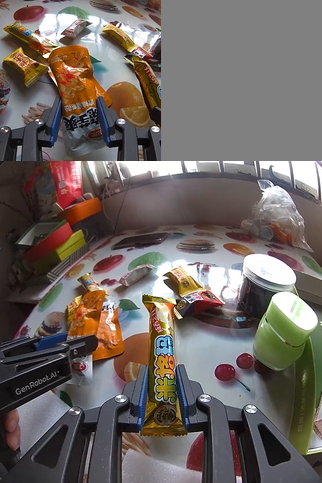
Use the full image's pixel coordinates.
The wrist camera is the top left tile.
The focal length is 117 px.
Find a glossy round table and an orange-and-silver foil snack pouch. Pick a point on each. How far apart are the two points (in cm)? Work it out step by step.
Glossy round table: at (116, 60), depth ≈ 19.4 cm
Orange-and-silver foil snack pouch: at (74, 82), depth ≈ 11.6 cm
Gap in the image plane ≈ 7.6 cm
Depth gap = 19.4 − 11.6 = 7.8 cm
Total distance = √(gap in the image plane² + depth gap²) = √(7.6² + 7.8²) = 10.9 cm
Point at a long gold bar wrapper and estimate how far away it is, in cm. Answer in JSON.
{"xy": [30, 38], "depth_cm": 17.4}
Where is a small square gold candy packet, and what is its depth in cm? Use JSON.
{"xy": [25, 65], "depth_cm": 14.5}
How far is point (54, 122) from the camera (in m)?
0.08
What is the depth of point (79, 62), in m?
0.13
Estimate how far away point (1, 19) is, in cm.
23.6
